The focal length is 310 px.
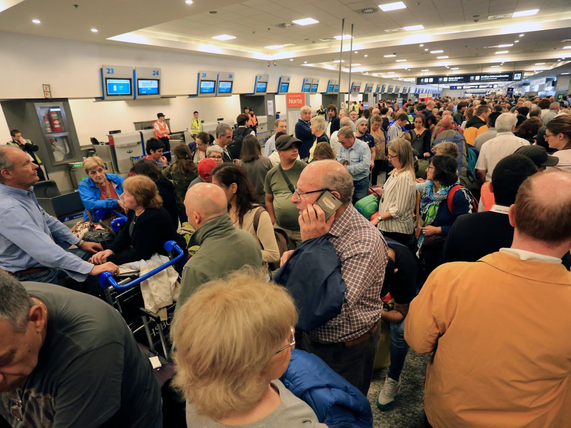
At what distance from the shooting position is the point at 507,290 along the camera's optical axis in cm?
100

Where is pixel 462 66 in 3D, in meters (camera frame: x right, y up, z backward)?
(12.28, 10.26, -20.72)

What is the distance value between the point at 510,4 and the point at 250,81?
33.0 feet

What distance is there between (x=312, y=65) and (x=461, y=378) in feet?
61.0

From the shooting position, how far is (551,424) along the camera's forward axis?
106cm

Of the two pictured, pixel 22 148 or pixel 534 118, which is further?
pixel 22 148

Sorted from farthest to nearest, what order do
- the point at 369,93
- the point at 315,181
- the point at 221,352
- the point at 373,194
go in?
1. the point at 369,93
2. the point at 373,194
3. the point at 315,181
4. the point at 221,352

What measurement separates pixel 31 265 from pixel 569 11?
12.2 meters

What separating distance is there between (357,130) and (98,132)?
948cm

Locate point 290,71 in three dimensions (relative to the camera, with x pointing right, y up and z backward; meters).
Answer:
(0.29, 7.74, -16.66)

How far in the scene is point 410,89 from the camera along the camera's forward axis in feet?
134

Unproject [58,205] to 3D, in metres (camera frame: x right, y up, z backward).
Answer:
(-2.86, 0.11, -3.99)

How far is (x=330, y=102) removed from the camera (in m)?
22.5

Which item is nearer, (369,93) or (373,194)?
(373,194)

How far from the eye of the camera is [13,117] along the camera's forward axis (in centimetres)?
772

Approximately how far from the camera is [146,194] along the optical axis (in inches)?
101

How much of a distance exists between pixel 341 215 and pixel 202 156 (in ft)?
14.3

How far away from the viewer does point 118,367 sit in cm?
116

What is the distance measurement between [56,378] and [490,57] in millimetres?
21573

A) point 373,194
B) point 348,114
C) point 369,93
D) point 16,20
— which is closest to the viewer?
point 373,194

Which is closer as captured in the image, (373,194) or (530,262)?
(530,262)

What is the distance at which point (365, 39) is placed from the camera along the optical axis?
11075mm

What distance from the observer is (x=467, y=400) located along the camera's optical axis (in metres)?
1.12
